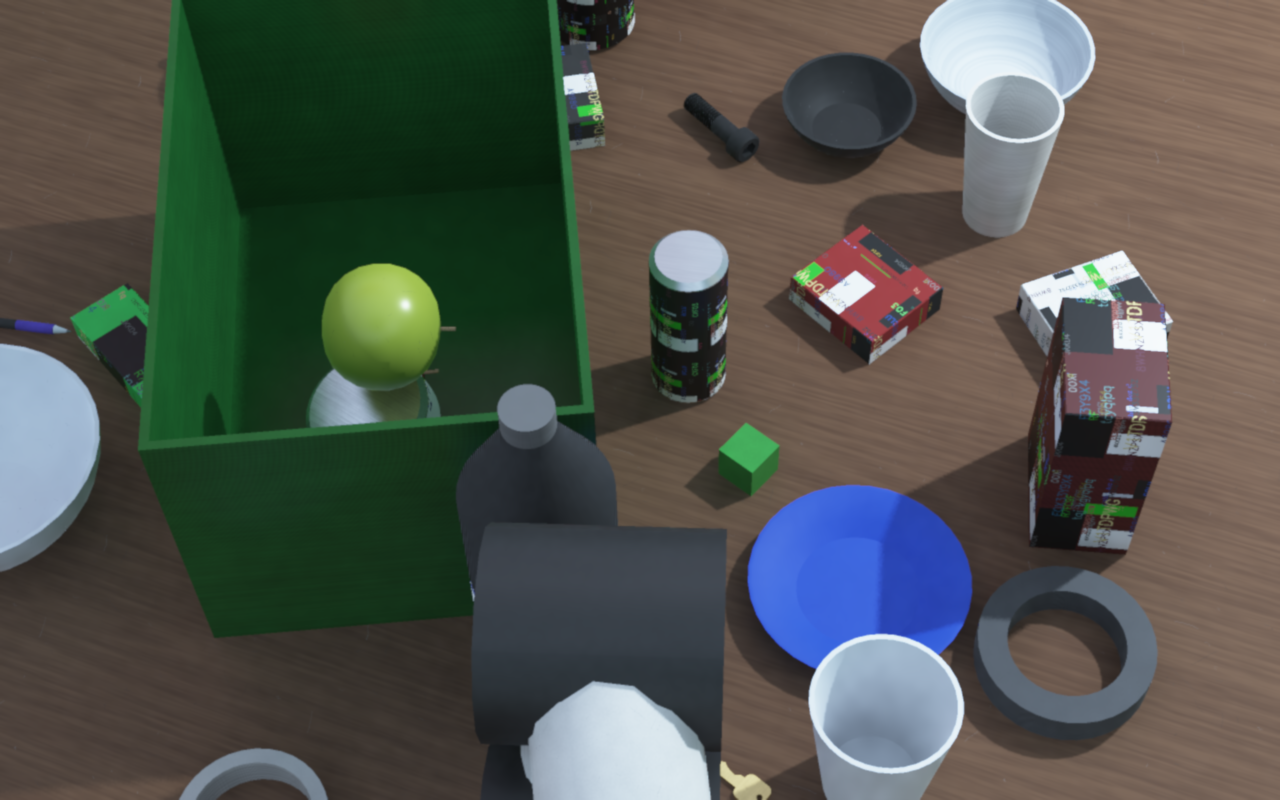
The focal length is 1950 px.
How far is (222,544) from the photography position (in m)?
1.193

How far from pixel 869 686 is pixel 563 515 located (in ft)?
0.862

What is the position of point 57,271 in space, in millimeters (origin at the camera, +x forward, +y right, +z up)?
(1471, -440, 97)

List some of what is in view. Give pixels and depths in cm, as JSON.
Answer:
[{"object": "bowl", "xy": [849, 104], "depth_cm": 155.1}]

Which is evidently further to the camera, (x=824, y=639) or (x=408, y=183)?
(x=408, y=183)

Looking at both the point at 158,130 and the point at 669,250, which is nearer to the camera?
the point at 669,250

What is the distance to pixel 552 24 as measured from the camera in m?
1.302

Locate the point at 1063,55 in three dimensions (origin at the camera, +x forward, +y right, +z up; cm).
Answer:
(155.3, 33.7, 27.5)

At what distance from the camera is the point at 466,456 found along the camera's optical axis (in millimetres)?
1140

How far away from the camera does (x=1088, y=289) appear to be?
1.404 m

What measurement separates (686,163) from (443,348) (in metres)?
0.255

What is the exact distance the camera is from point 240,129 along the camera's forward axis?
56.37 inches

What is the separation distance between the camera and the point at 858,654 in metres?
1.163

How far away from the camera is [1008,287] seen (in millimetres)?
1444

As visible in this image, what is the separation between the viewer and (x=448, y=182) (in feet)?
4.914

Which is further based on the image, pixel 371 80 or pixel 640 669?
pixel 371 80

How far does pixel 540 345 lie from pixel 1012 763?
0.451 meters

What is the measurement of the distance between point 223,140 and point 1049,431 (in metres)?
0.637
